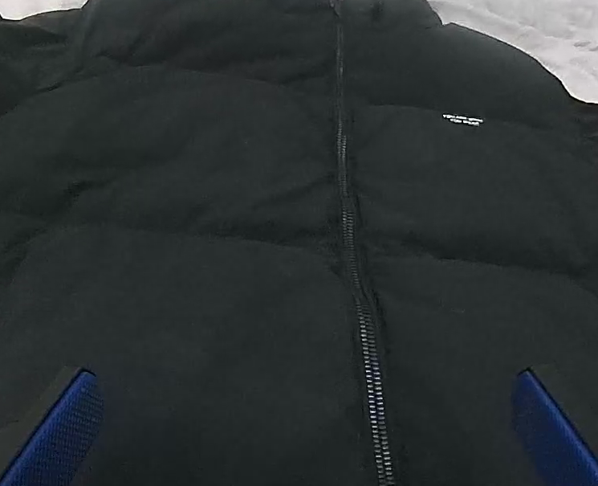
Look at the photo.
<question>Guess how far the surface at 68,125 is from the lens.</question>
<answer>Approximately 27.7 cm.</answer>
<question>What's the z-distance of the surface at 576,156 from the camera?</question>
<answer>Approximately 34.9 cm.</answer>
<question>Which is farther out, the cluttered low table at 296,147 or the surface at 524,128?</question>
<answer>I'd need a view that shows the cluttered low table, and this one doesn't.</answer>
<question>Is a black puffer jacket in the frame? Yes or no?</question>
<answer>Yes.</answer>
